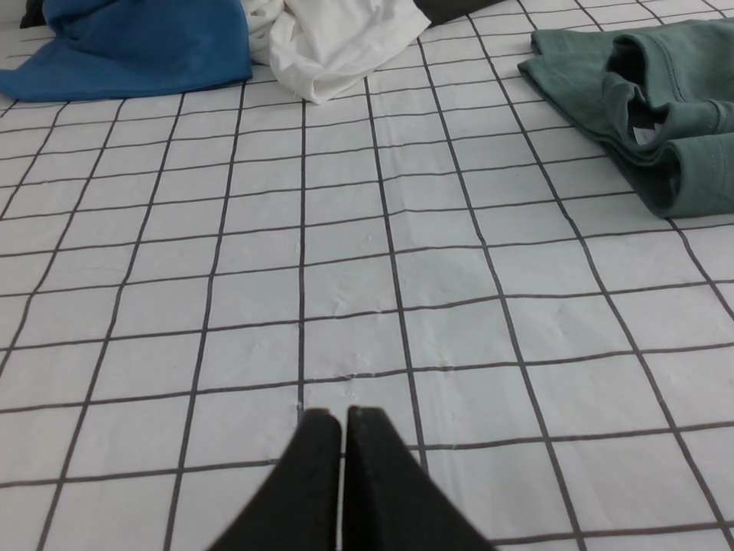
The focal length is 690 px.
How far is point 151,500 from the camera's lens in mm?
256

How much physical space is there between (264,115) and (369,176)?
0.393 ft

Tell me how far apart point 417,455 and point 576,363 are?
0.269 ft

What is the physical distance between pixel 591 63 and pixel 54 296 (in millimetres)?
390

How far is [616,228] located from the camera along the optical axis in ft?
1.194

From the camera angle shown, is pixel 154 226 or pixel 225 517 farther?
pixel 154 226

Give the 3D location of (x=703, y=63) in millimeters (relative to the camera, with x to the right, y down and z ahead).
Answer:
(192, -121, 411)

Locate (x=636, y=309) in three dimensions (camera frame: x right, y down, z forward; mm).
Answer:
(121, 15, 318)

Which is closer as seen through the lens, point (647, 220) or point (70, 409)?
point (70, 409)

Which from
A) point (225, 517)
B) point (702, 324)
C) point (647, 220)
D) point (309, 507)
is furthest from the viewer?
point (647, 220)

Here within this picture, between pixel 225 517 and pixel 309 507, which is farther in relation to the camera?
pixel 225 517

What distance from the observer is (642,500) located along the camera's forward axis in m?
0.245

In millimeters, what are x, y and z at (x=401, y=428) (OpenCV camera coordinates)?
(13, 61, 274)

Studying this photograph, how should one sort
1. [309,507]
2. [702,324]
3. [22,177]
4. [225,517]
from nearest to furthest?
[309,507]
[225,517]
[702,324]
[22,177]

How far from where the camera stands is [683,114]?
35.8 cm

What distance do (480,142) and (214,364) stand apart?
23.2 cm

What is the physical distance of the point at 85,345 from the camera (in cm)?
32.3

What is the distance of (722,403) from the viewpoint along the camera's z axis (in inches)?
10.85

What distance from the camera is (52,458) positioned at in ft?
0.896

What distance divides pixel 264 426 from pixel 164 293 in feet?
0.350

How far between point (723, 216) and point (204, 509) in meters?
0.292

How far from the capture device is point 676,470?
0.254m

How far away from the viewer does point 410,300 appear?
1.090 feet
